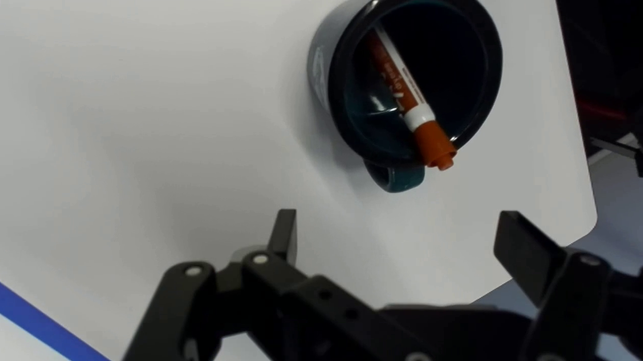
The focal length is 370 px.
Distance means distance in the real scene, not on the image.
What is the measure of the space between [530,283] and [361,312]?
0.264 feet

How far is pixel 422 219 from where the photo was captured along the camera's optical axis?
1.175ft

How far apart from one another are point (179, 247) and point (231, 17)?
0.620 ft

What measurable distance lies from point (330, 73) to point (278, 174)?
0.131 metres

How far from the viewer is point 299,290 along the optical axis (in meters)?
0.093

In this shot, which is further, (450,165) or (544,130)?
(544,130)

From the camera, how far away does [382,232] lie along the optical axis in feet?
1.165

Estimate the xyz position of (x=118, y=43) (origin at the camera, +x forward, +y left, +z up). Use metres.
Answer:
(0.248, 0.134, 0.091)

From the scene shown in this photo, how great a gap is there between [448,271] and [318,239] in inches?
6.05

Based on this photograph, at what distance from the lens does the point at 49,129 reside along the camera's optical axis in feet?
0.854

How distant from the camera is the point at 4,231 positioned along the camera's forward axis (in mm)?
283

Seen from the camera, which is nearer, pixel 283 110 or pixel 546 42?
pixel 283 110

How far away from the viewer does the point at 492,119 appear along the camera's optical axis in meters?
0.328

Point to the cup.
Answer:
[322, 74]

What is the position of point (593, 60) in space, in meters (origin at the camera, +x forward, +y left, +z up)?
(0.388, -0.285, 0.126)

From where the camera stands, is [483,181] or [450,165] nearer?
[450,165]

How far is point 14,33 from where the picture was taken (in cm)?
23.5

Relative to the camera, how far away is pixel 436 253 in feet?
1.247
